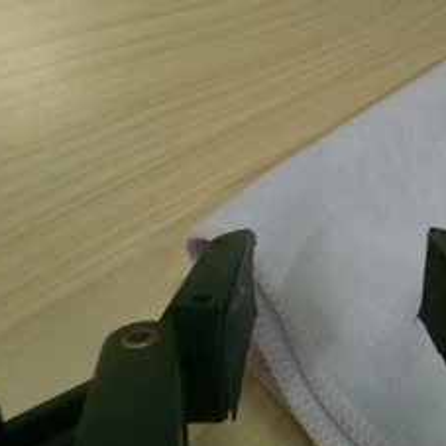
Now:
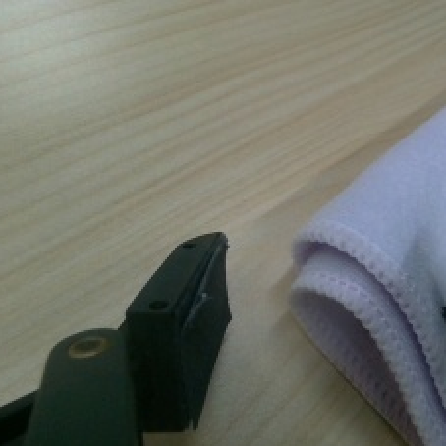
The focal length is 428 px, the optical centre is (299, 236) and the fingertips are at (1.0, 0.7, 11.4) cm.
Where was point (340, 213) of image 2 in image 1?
[221, 214]
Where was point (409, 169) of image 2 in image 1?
[289, 177]
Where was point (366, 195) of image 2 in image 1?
[245, 199]
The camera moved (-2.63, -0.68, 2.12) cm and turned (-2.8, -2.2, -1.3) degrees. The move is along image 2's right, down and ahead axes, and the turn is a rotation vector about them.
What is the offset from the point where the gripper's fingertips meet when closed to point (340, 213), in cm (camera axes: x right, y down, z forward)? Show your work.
Same point in image 1: (221, 214)
Lens distortion: small
With the camera's turn undone = (221, 214) rotated by (2.8, 2.2, 1.3) degrees = (238, 192)
Parallax in x = 238 − 340 = -102 px
Pixels from centre = 238 − 299 = -61 px
Depth = (focal length × move right − pixels from centre × move ahead) ÷ parallax = (428 × (-2.63) − (-61) × 2.12) ÷ (-102) = (-1125.64 − (-129.32)) ÷ (-102) = -996.32 ÷ (-102) = 9.8 cm
Right of the camera = (x − centre x) × depth ÷ focal length = (340 − 299) × 9.8 ÷ 428 = 0.9 cm
Down from the camera = (y − centre y) × depth ÷ focal length = (213 − 236) × 9.8 ÷ 428 = -0.5 cm
From the fingertips = (right, down, depth) − fingertips = (0.9, -0.5, 9.8) − (1.0, 0.7, 11.4) = (-0.1, -1.2, -1.6) cm
Between the fingers? maybe
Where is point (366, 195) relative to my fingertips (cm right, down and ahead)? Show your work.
Same point in image 1: (245, 199)
Lens distortion: small
With the camera's turn undone = (245, 199) rotated by (2.8, 2.2, 1.3) degrees = (262, 177)
Parallax in x = 262 − 366 = -104 px
Pixels from centre = 262 − 299 = -37 px
Depth = (focal length × move right − pixels from centre × move ahead) ÷ parallax = (428 × (-2.63) − (-37) × 2.12) ÷ (-104) = (-1125.64 − (-78.44)) ÷ (-104) = -1047.2 ÷ (-104) = 10.1 cm
Right of the camera = (x − centre x) × depth ÷ focal length = (366 − 299) × 10.1 ÷ 428 = 1.6 cm
Down from the camera = (y − centre y) × depth ÷ focal length = (195 − 236) × 10.1 ÷ 428 = -1.0 cm
From the fingertips = (right, down, depth) − fingertips = (1.6, -1.0, 10.1) − (1.0, 0.7, 11.4) = (0.6, -1.7, -1.3) cm
Between the fingers? no
